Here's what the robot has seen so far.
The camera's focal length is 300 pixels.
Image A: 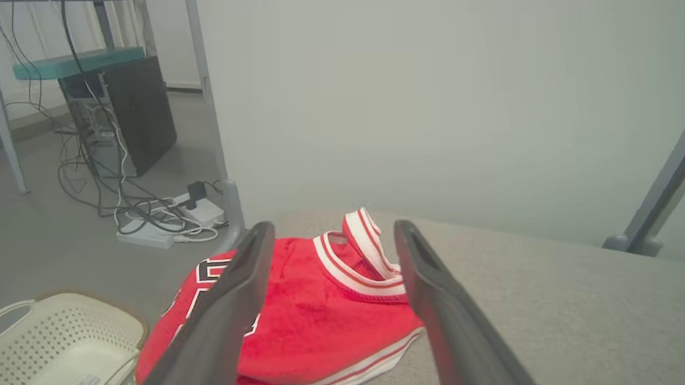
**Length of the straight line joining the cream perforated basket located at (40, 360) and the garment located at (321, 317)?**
70.4 cm.

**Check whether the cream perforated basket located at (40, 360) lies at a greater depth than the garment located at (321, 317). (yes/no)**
Yes.

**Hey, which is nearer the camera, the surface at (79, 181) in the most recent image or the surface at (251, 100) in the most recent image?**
The surface at (251, 100) in the most recent image.

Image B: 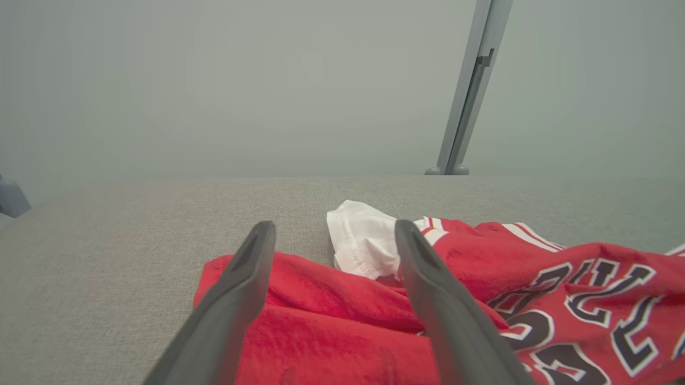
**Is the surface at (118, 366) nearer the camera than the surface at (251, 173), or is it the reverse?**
The surface at (118, 366).

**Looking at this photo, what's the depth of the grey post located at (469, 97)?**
67.6 cm.

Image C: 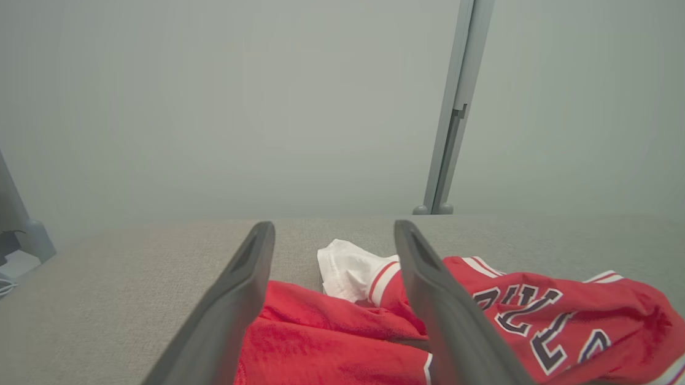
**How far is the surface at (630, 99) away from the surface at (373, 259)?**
89.7 cm.

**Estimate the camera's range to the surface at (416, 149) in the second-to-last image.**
71.4 cm.

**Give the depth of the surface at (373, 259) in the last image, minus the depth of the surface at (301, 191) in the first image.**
-52.0 cm.

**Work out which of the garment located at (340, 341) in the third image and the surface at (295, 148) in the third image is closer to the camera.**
The garment located at (340, 341) in the third image.

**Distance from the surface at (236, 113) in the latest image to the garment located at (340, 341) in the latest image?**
56.5 cm.

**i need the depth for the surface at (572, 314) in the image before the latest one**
17.2 cm.

